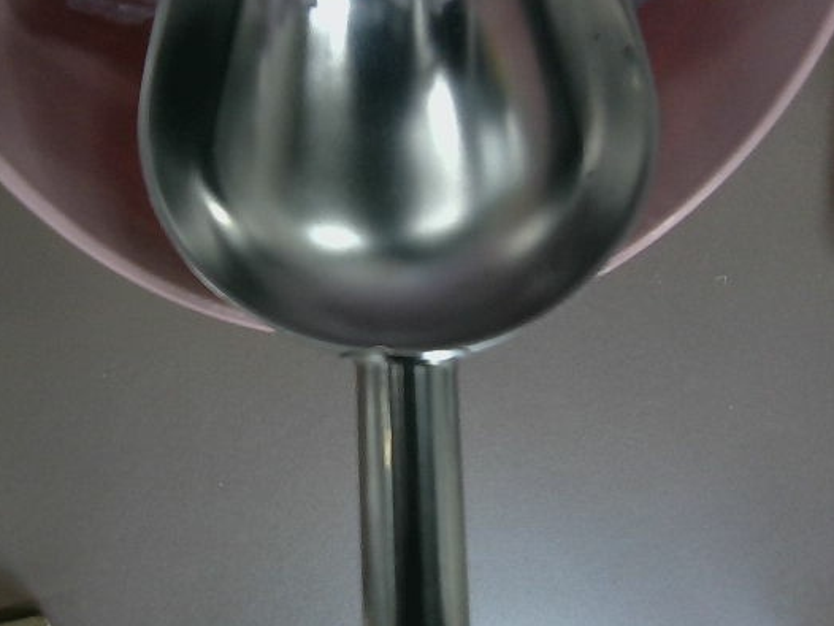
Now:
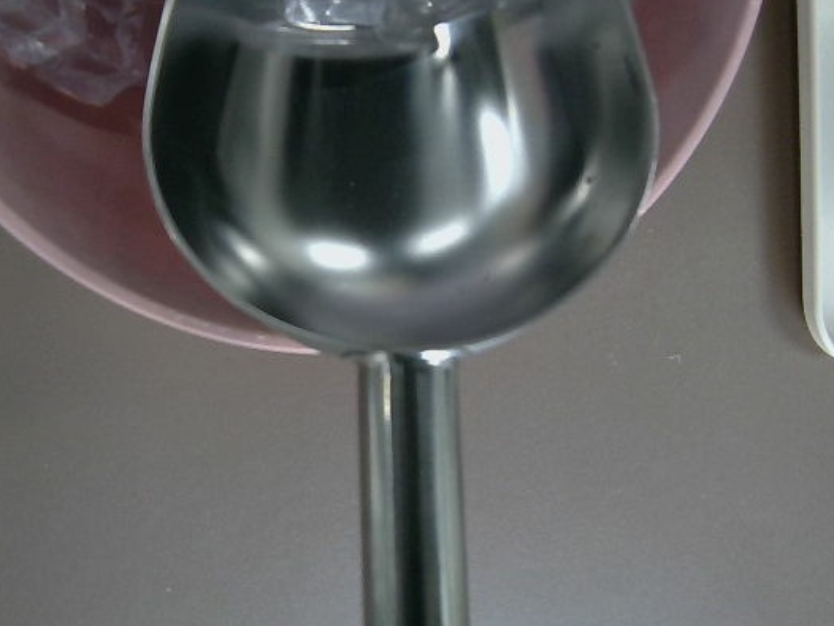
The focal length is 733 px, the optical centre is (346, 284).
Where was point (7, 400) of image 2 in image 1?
[63, 315]
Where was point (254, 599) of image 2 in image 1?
[299, 493]
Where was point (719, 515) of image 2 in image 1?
[744, 425]
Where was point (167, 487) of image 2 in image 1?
[218, 395]
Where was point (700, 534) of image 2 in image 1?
[723, 442]
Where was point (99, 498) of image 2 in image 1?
[154, 404]
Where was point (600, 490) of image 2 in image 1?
[632, 401]
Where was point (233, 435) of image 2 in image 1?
[281, 348]
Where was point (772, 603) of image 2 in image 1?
[783, 502]
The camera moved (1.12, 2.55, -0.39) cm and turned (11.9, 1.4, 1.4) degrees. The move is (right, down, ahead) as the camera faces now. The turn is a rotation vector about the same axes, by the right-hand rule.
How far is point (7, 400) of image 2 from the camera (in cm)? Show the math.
Match in image 1: (63, 315)
Lens distortion: small
With the camera's turn undone = (63, 315) rotated by (-11.9, -1.4, -1.4) degrees = (35, 480)
Shift in y = 480 - 400 = 80 px
Pixels from centre = 480 - 284 = 196 px
Depth = (focal length · move down - pixels from centre · move ahead) / shift = (733 · 2.55 - 196 · (-0.39)) / 80 = (1869.15 - (-76.44)) / 80 = 1945.59 / 80 = 24.3 cm
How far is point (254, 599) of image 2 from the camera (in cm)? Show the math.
Match in image 1: (299, 493)
Lens distortion: small
With the camera's turn undone = (299, 493) rotated by (-11.9, -1.4, -1.4) degrees = (284, 673)
Shift in y = 673 - 599 = 74 px
Pixels from centre = 673 - 284 = 389 px
Depth = (focal length · move down - pixels from centre · move ahead) / shift = (733 · 2.55 - 389 · (-0.39)) / 74 = (1869.15 - (-151.71)) / 74 = 2020.86 / 74 = 27.3 cm
